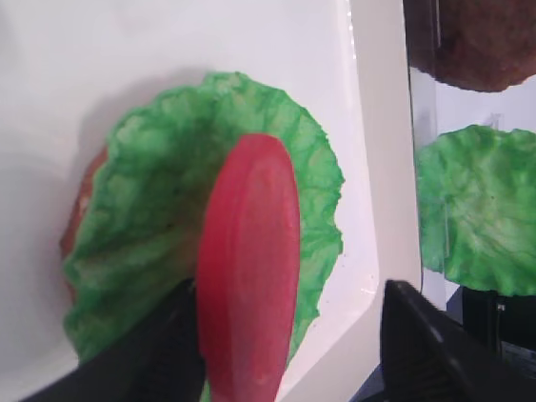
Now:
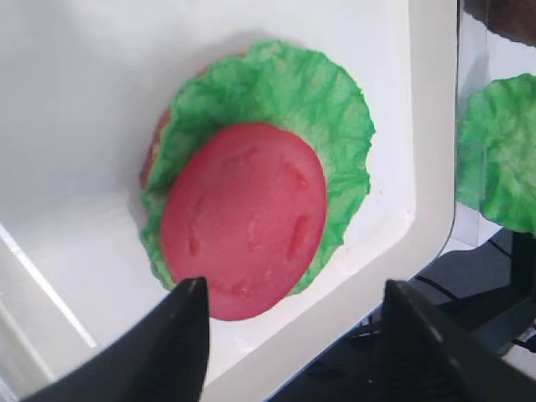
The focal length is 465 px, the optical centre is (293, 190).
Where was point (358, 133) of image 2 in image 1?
[326, 183]
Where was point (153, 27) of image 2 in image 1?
[83, 52]
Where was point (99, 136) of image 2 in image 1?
[6, 190]
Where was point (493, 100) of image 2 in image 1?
[442, 154]
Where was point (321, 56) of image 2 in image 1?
[282, 94]
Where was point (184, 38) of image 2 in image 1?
[122, 69]
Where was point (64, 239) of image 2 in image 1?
out of view
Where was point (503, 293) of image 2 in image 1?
hidden
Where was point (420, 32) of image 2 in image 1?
[371, 82]
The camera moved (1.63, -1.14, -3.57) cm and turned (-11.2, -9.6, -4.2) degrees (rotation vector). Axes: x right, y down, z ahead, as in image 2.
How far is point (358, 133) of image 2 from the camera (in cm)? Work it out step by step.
In image 1: (326, 183)
Lens distortion: small
With the camera's turn undone = (326, 183) rotated by (11.2, 9.6, 4.2) degrees = (412, 95)
Parallax in x = 412 − 358 = 54 px
Pixels from centre = 412 − 293 = 119 px
Depth = (focal length × move right − pixels from centre × move ahead) ÷ parallax = (465 × 1.63 − 119 × (-3.57)) ÷ 54 = (757.95 − (-424.83)) ÷ 54 = 1182.78 ÷ 54 = 21.9 cm
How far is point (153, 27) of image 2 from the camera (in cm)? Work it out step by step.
In image 1: (83, 52)
Lens distortion: small
With the camera's turn undone = (83, 52) rotated by (11.2, 9.6, 4.2) degrees = (172, -56)
Parallax in y = -56 − 27 = -83 px
Pixels from centre = -56 − 190 = -246 px
Depth = (focal length × move down − pixels from centre × move ahead) ÷ parallax = (465 × (-1.14) − (-246) × (-3.57)) ÷ (-83) = (-530.1 − 878.22) ÷ (-83) = -1408.32 ÷ (-83) = 17.0 cm
